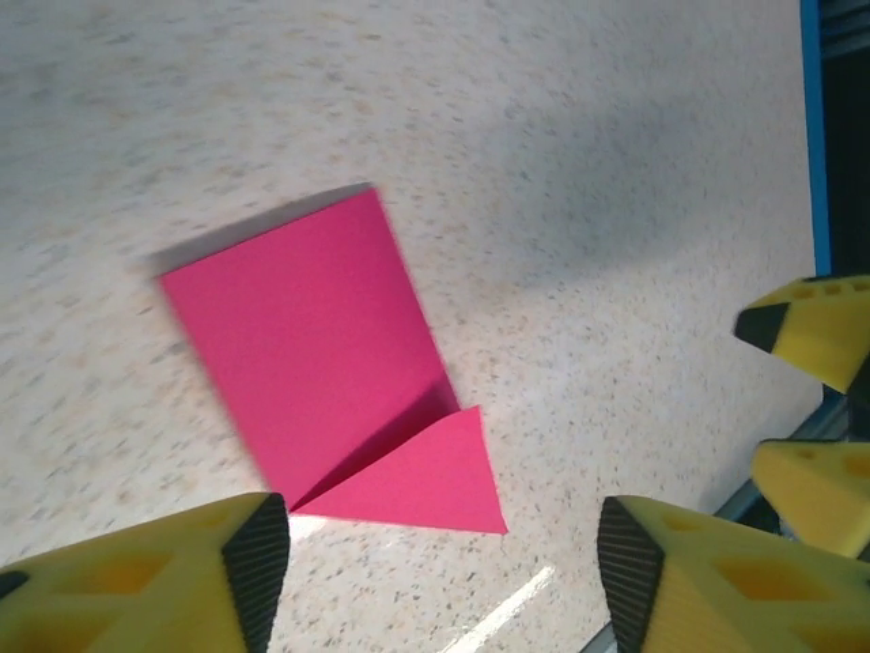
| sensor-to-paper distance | 20.9 centimeters. |
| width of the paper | 9.3 centimeters. |
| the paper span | 14.2 centimeters. |
